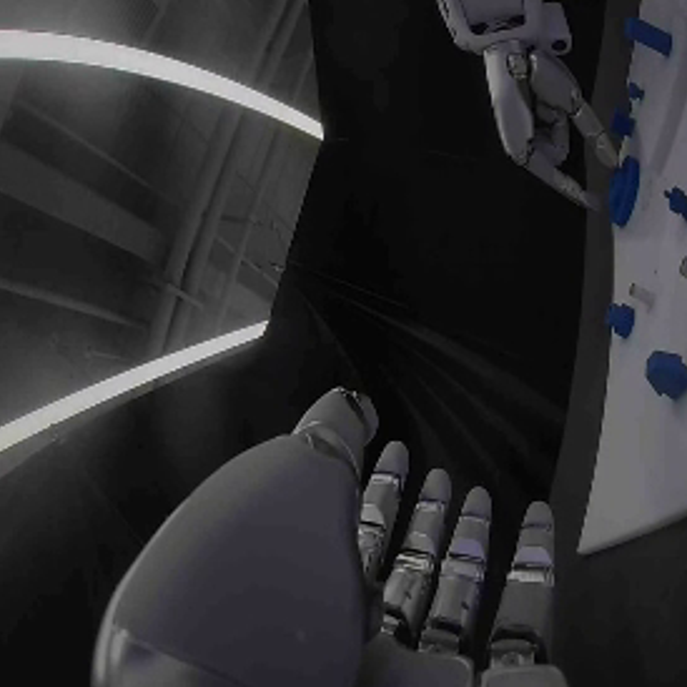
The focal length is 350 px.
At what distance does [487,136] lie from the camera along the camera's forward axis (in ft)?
3.938

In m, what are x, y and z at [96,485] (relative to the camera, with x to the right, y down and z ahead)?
(-0.615, 0.266, 0.682)

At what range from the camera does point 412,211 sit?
1.353m

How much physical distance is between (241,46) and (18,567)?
9.502ft

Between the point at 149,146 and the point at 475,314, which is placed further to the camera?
the point at 149,146

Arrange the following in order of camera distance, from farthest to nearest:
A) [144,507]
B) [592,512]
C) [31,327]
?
[31,327] > [144,507] > [592,512]

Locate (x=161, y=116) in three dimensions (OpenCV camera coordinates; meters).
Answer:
(-1.188, -1.314, 2.026)

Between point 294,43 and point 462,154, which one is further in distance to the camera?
point 294,43

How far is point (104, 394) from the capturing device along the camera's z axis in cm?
130.8

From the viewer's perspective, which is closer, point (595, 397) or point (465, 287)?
point (595, 397)

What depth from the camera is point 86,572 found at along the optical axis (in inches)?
20.98

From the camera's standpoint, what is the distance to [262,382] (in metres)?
1.329

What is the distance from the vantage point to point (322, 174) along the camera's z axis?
156.6 centimetres

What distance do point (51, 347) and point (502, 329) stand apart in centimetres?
244.3

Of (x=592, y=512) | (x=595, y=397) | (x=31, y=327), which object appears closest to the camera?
(x=592, y=512)

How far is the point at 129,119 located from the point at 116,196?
42.5 cm

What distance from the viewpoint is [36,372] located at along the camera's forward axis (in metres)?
1.626

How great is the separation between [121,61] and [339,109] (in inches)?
36.54

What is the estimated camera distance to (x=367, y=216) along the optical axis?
1.436 meters

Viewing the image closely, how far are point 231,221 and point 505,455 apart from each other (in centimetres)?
257.0

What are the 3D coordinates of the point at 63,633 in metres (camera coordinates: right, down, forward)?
(-0.548, 0.442, 0.424)

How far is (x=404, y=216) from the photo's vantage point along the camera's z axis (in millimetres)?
1365

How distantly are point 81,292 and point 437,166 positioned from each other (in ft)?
6.859
